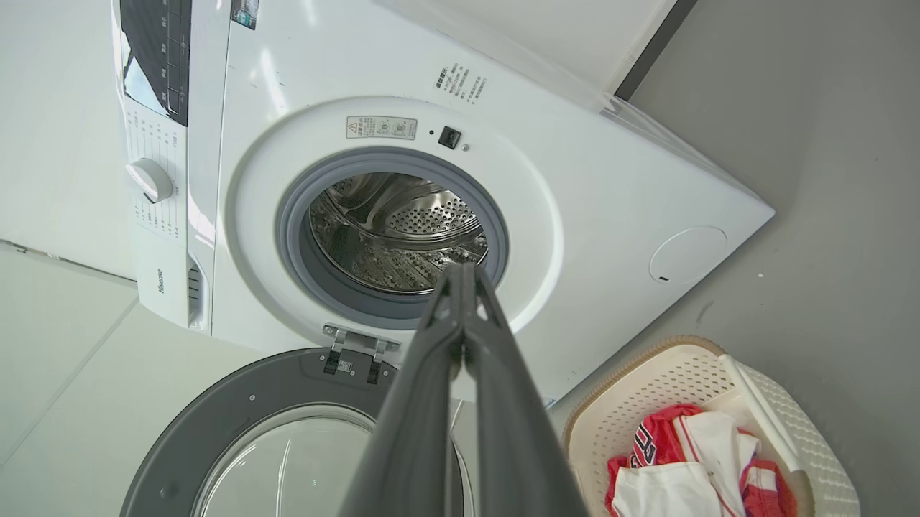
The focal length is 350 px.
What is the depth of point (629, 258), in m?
0.529
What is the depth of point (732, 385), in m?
0.476
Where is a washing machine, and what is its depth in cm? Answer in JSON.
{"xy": [356, 159], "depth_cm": 44.5}
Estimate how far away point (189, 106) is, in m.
0.395
